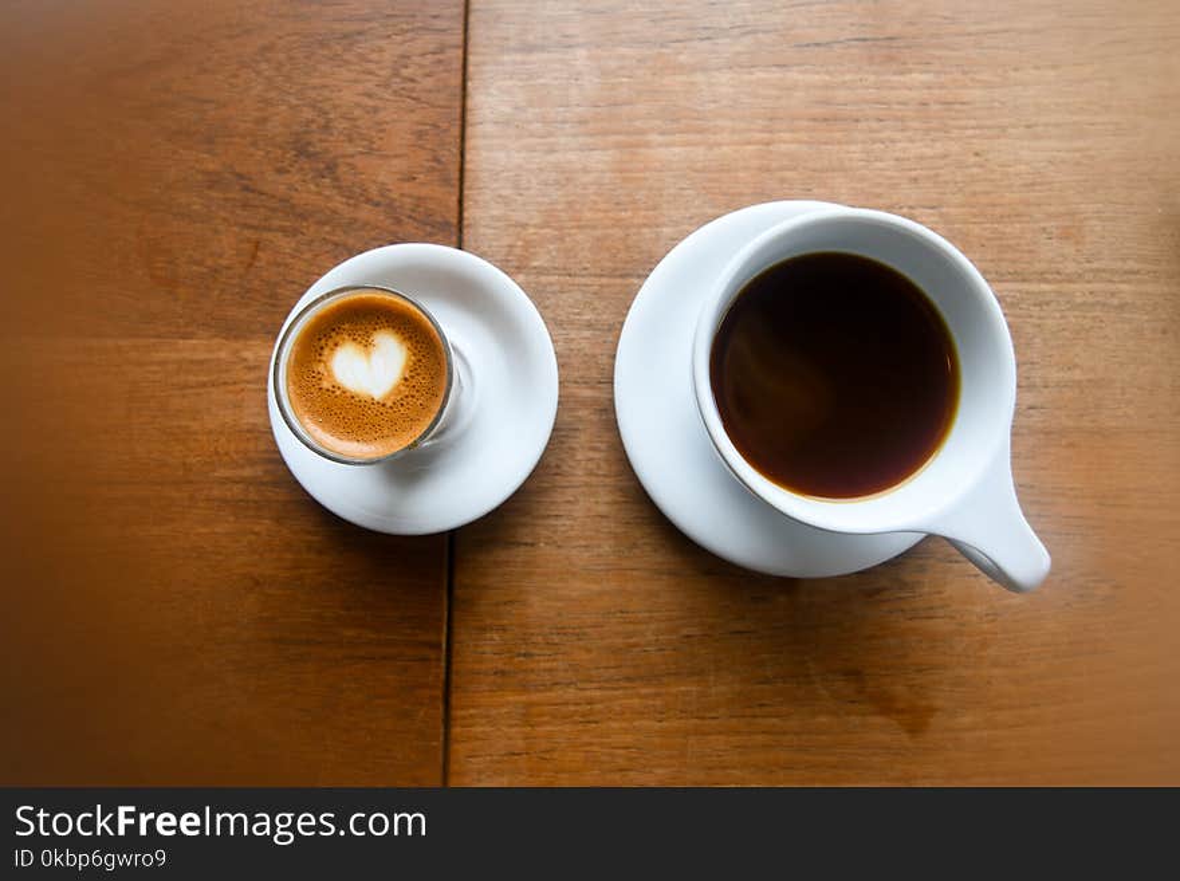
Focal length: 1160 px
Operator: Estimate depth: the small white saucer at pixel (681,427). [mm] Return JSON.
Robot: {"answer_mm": 419}
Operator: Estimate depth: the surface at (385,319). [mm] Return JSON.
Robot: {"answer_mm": 407}
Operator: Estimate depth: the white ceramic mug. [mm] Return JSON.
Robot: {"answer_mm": 387}
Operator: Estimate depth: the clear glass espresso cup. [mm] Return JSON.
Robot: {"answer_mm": 402}
